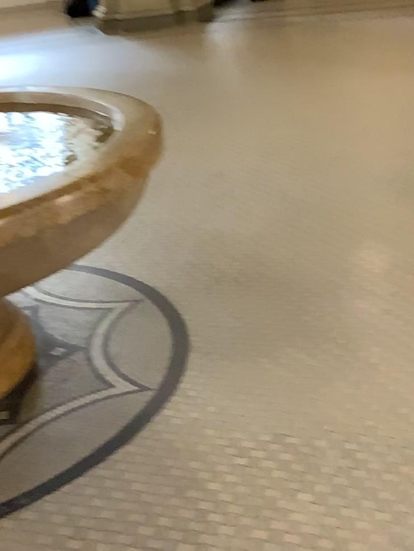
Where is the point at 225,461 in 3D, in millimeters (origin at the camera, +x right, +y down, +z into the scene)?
(49, 505, 2472)

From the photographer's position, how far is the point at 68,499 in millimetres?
2380

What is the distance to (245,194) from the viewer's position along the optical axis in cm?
451

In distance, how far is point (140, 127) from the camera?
274 cm

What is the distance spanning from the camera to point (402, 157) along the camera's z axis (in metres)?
4.85

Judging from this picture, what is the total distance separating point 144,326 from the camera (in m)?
3.28

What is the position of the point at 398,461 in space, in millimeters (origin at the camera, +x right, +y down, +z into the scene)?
(500, 486, 2389)

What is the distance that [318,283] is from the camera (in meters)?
3.46

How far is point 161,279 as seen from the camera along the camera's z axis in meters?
3.65

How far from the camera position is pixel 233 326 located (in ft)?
10.5

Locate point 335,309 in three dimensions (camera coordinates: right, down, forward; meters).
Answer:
(0.46, 0.12, 3.25)

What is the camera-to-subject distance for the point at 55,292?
3533mm
